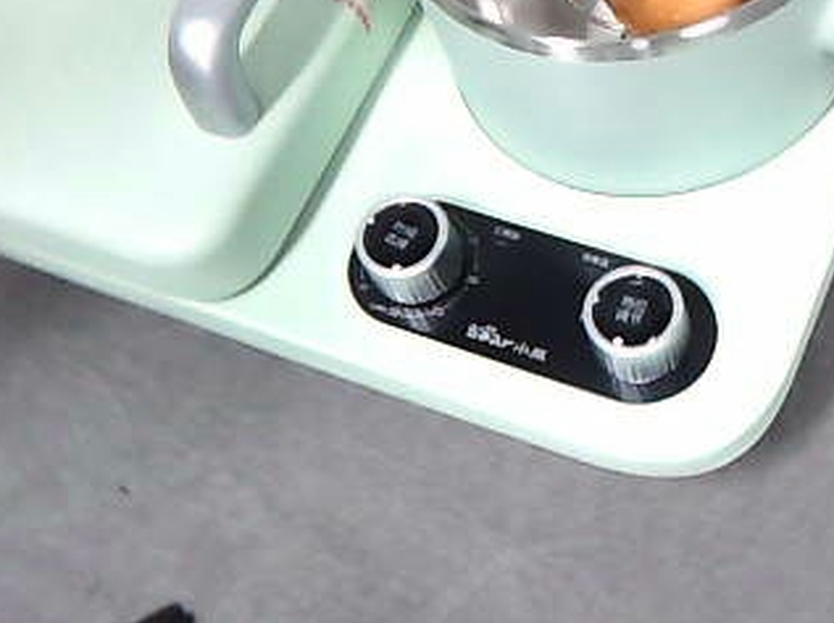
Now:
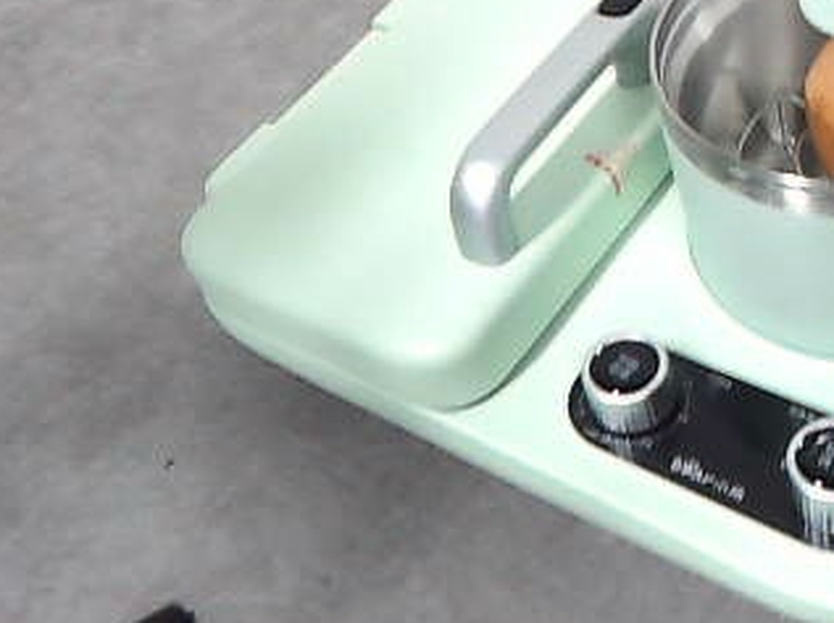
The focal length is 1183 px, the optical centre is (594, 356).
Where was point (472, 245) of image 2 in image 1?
[207, 117]
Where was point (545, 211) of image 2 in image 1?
[288, 60]
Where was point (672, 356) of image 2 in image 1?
[452, 212]
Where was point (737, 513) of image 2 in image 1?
[542, 377]
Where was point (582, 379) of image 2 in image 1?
[358, 255]
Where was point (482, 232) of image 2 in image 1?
[216, 102]
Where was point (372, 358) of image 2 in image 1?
[121, 256]
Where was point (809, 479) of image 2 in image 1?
[608, 338]
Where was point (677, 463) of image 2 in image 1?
[473, 330]
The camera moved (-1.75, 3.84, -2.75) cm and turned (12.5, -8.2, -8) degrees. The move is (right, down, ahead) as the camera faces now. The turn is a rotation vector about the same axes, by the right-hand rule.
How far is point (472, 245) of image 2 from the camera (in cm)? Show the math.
In image 1: (207, 117)
Lens distortion: small
With the camera's turn undone = (207, 117) rotated by (-12.5, 8.2, 8) degrees = (411, 344)
Parallax in y = 344 − 245 = 99 px
Pixels from centre = 344 − 356 = -12 px
Depth = (focal length × move down − pixels from centre × move ahead) ÷ parallax = (1183 × 3.84 − (-12) × (-2.75)) ÷ 99 = (4542.72 − 33) ÷ 99 = 4509.72 ÷ 99 = 45.6 cm
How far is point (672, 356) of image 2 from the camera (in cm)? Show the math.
In image 1: (452, 212)
Lens distortion: small
With the camera's turn undone = (452, 212) rotated by (-12.5, 8.2, 8) degrees = (626, 464)
Parallax in y = 464 − 356 = 108 px
Pixels from centre = 464 − 356 = 108 px
Depth = (focal length × move down − pixels from centre × move ahead) ÷ parallax = (1183 × 3.84 − 108 × (-2.75)) ÷ 108 = (4542.72 − (-297)) ÷ 108 = 4839.72 ÷ 108 = 44.8 cm
